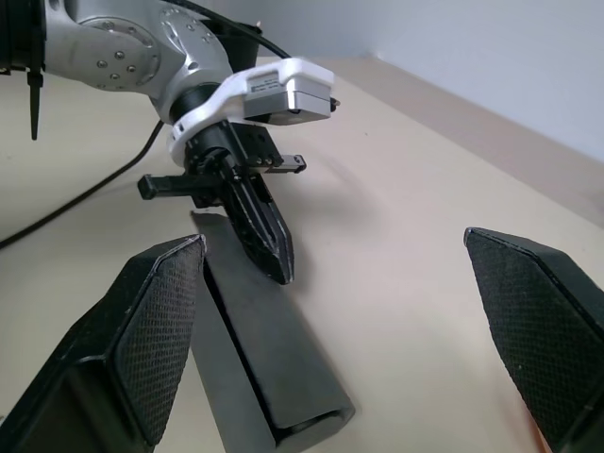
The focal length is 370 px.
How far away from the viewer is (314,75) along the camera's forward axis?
0.707 feet

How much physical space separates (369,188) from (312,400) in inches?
10.33

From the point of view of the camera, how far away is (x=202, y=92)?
0.843ft

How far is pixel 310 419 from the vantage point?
17.7 cm

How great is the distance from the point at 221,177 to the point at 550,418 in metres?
0.211

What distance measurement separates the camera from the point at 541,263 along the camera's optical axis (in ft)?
0.236

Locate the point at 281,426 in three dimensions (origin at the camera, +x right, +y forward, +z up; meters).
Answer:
(-0.007, 0.172, -0.093)

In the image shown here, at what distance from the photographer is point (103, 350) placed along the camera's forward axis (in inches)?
2.21

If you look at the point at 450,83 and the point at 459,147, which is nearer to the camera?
the point at 459,147

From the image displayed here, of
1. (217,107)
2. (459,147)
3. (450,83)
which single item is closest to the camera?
(217,107)

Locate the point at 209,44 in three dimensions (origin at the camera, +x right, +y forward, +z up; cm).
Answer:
(-6.2, 26.2, 12.9)

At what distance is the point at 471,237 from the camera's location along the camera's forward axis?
100mm

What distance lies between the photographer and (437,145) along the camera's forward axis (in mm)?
527

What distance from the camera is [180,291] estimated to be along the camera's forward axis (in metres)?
0.085

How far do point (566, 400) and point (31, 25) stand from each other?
277 mm

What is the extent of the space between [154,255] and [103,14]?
201mm

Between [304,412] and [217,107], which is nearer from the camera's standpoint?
[304,412]

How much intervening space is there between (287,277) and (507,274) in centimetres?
16.0

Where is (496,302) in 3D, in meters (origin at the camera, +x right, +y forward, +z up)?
(0.046, 0.085, -0.018)

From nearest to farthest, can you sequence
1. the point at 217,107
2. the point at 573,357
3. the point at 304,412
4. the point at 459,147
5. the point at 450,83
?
the point at 573,357 → the point at 304,412 → the point at 217,107 → the point at 459,147 → the point at 450,83

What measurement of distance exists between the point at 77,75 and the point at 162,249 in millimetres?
208

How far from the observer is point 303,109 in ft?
0.697
